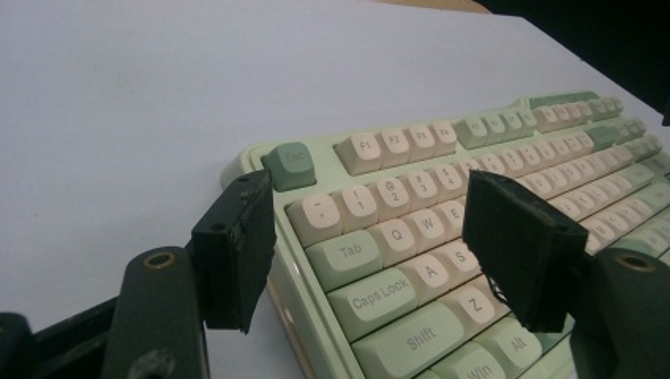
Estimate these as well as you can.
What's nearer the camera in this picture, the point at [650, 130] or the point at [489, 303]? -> point at [489, 303]
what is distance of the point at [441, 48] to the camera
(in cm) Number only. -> 37.7
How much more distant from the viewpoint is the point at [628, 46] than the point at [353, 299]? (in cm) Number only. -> 45.3
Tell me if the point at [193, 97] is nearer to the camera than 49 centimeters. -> yes
